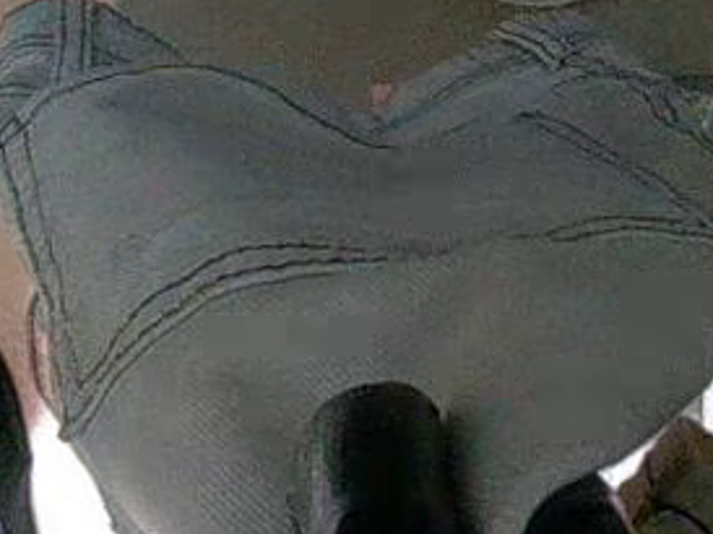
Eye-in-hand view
sensor-to-pale grey denim jeans at pixel (396,243) distance: 154 millimeters
viewer distance to the spot at (542,511): 74 millimeters
spatial distance the spot at (545,287) to the spot at (191,493): 51 millimeters
